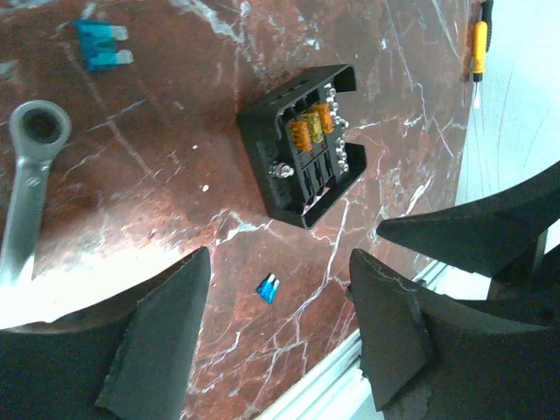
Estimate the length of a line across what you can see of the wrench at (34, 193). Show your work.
Actual span ≈ 7.1 cm
Endpoints: (29, 282), (41, 100)
Span in pixels = sqrt((41 - 29)^2 + (282 - 100)^2) = 182 px
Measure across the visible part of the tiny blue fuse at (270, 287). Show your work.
Actual span ≈ 1.9 cm
Endpoints: (261, 298), (278, 280)
Span in pixels = sqrt((278 - 261)^2 + (298 - 280)^2) = 25 px
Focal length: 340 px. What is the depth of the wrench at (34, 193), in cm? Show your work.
Distance from the camera = focal length * actual span / span in pixels = 340 * 7.1 / 182 = 13.3 cm
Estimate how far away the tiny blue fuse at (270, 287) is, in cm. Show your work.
Distance from the camera = focal length * actual span / span in pixels = 340 * 1.9 / 25 = 25.8 cm
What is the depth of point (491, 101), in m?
0.579
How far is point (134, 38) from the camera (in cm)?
15.1
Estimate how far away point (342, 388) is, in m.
0.407
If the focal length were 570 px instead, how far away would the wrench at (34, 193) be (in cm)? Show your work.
Distance from the camera = focal length * actual span / span in pixels = 570 * 7.1 / 182 = 22.2 cm
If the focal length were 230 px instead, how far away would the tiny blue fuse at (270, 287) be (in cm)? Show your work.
Distance from the camera = focal length * actual span / span in pixels = 230 * 1.9 / 25 = 17.5 cm
